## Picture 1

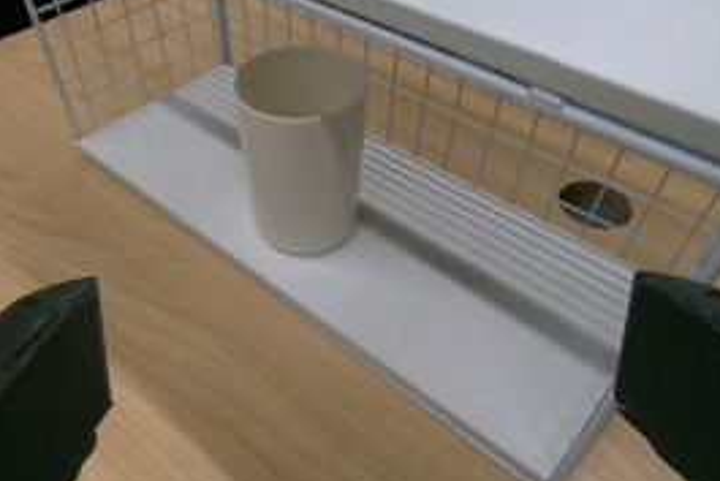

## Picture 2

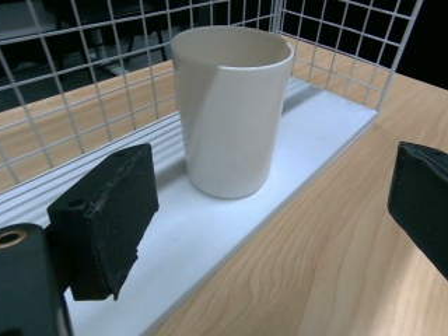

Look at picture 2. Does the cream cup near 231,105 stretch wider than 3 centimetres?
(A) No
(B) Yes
B
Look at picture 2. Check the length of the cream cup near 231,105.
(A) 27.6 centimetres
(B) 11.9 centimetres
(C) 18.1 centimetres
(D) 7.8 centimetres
B
